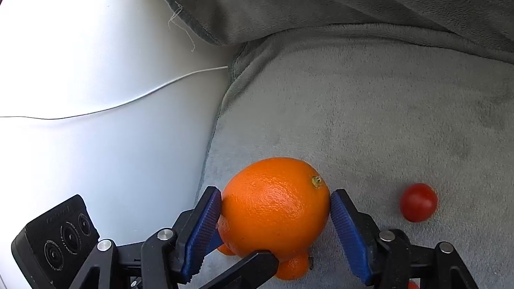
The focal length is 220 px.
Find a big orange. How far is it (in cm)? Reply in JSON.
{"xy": [275, 207], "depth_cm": 10.4}
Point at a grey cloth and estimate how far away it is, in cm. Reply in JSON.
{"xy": [381, 115], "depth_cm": 14.9}
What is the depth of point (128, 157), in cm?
23.1
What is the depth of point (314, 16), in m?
0.174
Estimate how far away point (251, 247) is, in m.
0.104
